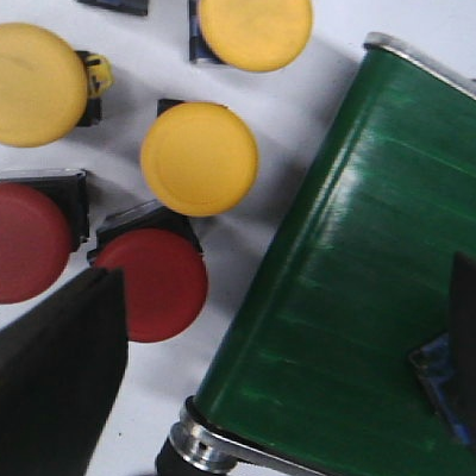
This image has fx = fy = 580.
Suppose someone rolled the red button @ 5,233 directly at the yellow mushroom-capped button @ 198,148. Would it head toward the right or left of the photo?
right
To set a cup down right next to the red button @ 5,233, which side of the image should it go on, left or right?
left
